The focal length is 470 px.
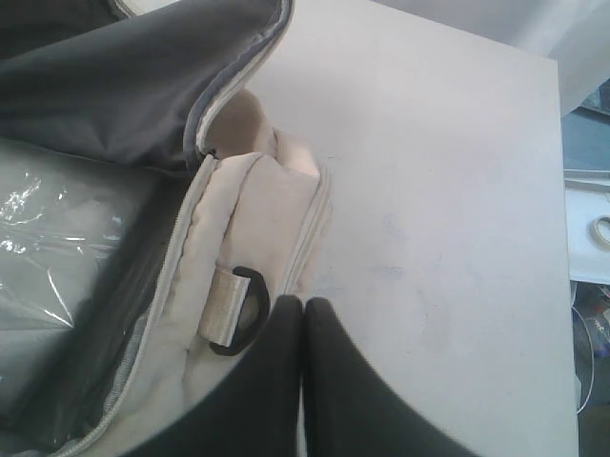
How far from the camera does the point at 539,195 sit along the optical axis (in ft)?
1.787

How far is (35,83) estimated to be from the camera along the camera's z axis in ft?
1.069

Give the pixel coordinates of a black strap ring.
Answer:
[249, 315]

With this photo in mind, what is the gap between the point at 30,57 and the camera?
1.048 ft

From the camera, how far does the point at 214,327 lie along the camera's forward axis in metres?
0.260

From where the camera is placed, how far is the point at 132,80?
1.107ft

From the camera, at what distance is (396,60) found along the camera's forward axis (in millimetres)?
597

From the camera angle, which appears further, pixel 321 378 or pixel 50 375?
pixel 50 375

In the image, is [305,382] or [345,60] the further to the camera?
[345,60]

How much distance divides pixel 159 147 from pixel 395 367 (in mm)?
281

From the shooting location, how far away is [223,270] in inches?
10.47

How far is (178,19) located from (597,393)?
1.337 metres

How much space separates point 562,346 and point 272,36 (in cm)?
40.3

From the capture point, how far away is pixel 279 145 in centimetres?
36.8

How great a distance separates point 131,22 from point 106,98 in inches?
2.19

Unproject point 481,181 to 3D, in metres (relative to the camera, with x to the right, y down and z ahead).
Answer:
(0.203, -0.030, 0.539)

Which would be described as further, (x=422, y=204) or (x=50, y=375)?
(x=422, y=204)

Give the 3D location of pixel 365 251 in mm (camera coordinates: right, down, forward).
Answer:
(62, 45, 473)
